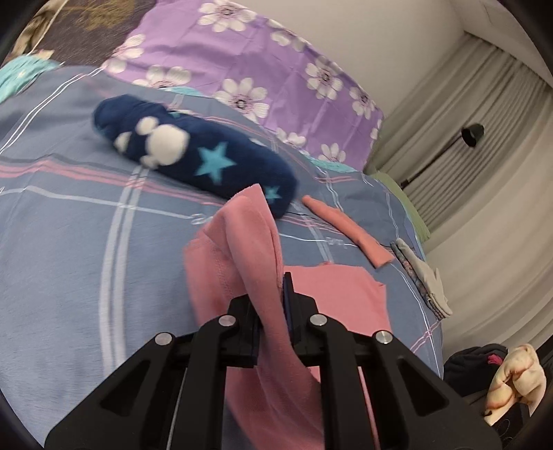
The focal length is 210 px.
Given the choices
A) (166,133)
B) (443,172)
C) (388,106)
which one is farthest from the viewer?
(388,106)

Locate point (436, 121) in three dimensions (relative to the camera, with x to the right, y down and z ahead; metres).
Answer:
(1.112, -0.712, 1.008)

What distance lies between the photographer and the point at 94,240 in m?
0.149

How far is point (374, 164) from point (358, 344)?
1613mm

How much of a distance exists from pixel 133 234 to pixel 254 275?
0.514ft

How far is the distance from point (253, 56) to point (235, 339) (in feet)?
3.183

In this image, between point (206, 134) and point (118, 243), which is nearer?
point (118, 243)

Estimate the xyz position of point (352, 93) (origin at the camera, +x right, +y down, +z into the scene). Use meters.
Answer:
(0.443, -0.744, 0.976)

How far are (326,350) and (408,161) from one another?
1.546 metres

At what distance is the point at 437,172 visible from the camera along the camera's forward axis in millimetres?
1029

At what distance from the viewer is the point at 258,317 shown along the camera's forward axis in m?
0.088

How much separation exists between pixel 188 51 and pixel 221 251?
85.1 cm

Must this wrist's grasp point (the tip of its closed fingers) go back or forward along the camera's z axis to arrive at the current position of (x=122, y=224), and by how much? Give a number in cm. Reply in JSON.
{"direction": "forward", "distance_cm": 4.9}

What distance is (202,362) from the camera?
2.15 inches

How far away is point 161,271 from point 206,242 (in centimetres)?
7.6

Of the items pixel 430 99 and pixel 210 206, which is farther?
pixel 430 99

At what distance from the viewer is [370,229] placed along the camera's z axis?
71.3 cm

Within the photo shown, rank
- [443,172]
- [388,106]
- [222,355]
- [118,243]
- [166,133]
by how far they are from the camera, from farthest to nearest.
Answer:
[388,106] → [443,172] → [166,133] → [118,243] → [222,355]

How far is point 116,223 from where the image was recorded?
17.4cm

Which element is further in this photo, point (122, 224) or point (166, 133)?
point (166, 133)

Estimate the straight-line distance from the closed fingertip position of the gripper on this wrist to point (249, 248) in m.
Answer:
0.035

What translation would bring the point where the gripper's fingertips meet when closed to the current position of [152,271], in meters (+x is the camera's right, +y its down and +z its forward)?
(-0.113, 0.007, 0.042)

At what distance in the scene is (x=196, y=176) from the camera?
0.280 m

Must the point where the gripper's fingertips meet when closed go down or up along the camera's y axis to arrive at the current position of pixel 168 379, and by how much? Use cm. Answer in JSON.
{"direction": "down", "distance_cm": 1.8}

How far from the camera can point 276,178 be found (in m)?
0.299

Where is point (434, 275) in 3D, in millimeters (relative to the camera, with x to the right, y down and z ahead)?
(614, 189, 632)

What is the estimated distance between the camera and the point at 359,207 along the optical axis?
76.1cm
